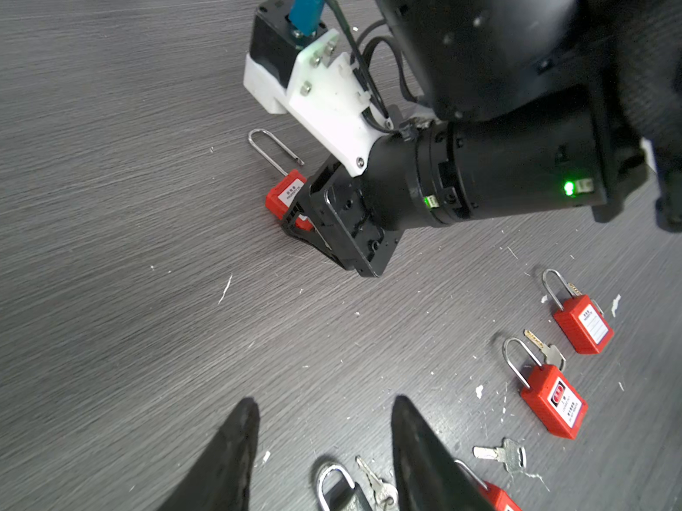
In photo terms, if a rope tied to the small key at pixel (509, 454) is pulled rightwards, does the small key at pixel (509, 454) move away from the centre or toward the centre?
a: toward the centre b: away from the centre
b
If the small key at pixel (509, 454) and the silver key at pixel (385, 491) were both pushed leftward across the camera's view, which of the small key at pixel (509, 454) or the silver key at pixel (385, 491) would be in the lead?
a: the small key b: the silver key
b
Suppose the silver key at pixel (385, 491) is pushed on its left side, camera view. Does it slide toward the red plastic padlock at pixel (504, 502)?
a: no b: yes
b
